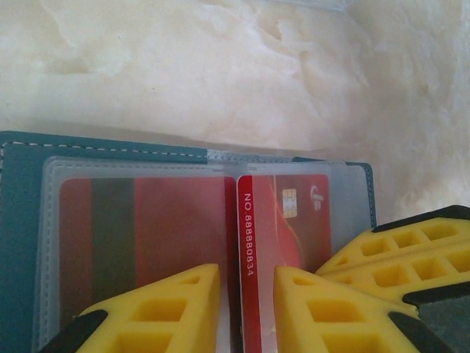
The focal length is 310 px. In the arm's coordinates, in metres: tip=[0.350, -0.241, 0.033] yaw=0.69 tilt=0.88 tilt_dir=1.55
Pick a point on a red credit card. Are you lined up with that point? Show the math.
Red credit card: pixel (285, 213)
Spot straight below the gripper: (233, 277)
Offset right in the image ≈ 0.021 m
Offset up in the image ≈ 0.021 m
Image right, in the arm's axes = (cos(yaw), sin(yaw)) = (cos(0.69), sin(0.69)) = (0.771, 0.637)
Image up, in the arm's axes = (-sin(yaw), cos(yaw)) = (-0.637, 0.771)
Move = offset right · image right + offset up · image up = 0.021 · (0.771, 0.637) + 0.021 · (-0.637, 0.771) = (0.003, 0.030) m
New position = tip + move = (0.350, -0.241) + (0.003, 0.030) = (0.353, -0.211) m
Length of the move = √(0.003² + 0.030²) = 0.030 m
Lined up (within 0.02 m)? 0.030 ≥ 0.02, so no
